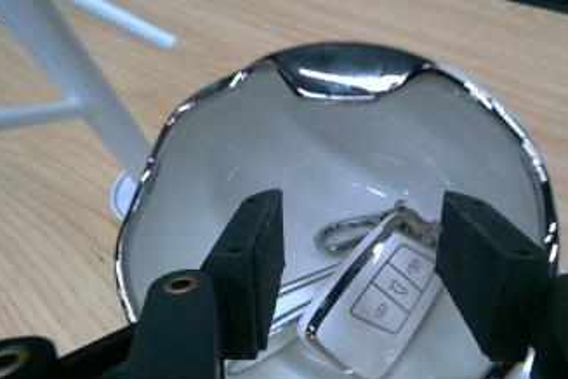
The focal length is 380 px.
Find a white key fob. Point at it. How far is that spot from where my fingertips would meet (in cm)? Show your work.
Where the fingertips would meet: pixel (360, 237), depth ≈ 11.2 cm
White key fob: pixel (363, 315), depth ≈ 13.9 cm
Ahead = object depth − fingertip depth = 13.9 − 11.2 = 2.7 cm
Right of the fingertips ≈ 0.3 cm
Down from the fingertips ≈ 3.1 cm
Total distance = √(ahead² + right² + down²) = √(2.7² + 0.3² + 3.1²) = 4.1 cm
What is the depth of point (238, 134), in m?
0.146
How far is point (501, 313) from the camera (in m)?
0.076
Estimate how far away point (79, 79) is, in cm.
15.7
